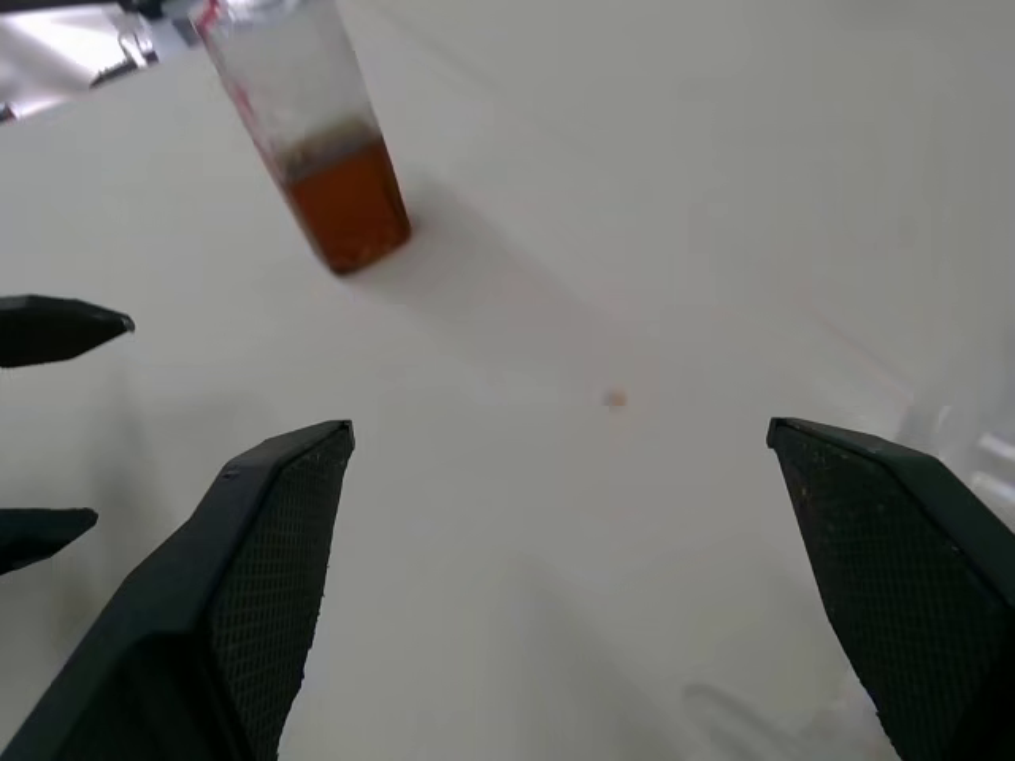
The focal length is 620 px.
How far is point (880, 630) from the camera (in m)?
0.073
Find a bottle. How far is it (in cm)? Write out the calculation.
Pixel: (310, 143)
Edges: (257, 147), (366, 97)
Apparent size = sqrt((366 - 257)^2 + (147 - 97)^2) = 120 px
Actual size: about 5.5 cm
Distance from the camera = focal length * actual size / apparent size = 620 * 5.5 / 120 = 28.4 cm
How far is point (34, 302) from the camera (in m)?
0.218
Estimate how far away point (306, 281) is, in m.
0.352
